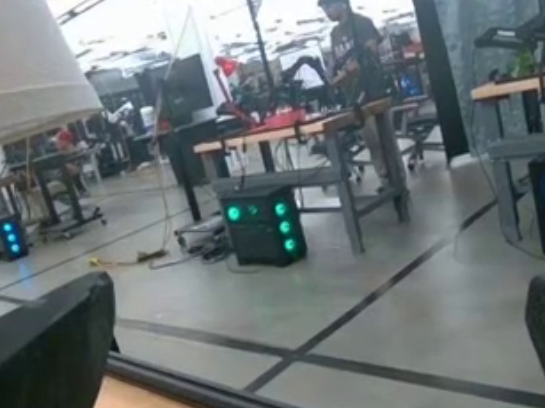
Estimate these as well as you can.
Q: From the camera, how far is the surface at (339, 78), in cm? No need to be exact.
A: 384 centimeters
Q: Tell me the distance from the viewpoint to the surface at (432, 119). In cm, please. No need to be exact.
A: 510 centimeters
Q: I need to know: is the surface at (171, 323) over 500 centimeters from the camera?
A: no
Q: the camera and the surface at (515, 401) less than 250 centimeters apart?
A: yes
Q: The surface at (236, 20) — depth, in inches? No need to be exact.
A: 214 inches
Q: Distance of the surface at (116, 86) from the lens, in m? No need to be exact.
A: 5.79 meters
